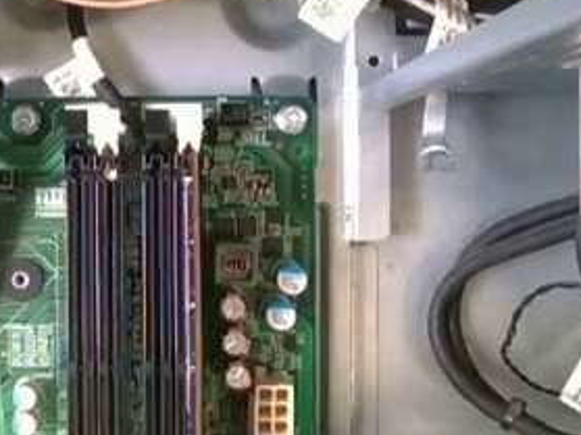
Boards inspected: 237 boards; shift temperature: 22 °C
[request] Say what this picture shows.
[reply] It shows the inside of a computer case, with part of a green circuit board on the left and bare grey metal and black cables on the right.
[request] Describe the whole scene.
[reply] A green circuit board with tall dark memory slots, white latches and several round capacitors is screwed into a grey metal case. To its right, a metal bar and bracket stand against the case's bare floor. Thick black cables curve along the right side, and a few cables with white tags show near the top.
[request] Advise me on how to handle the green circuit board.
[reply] Turn off the power and discharge any static first, then hold the board only by its edges.
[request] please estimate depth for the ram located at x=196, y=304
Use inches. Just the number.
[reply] 8.2
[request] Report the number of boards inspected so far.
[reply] So far, 237 boards have been inspected.
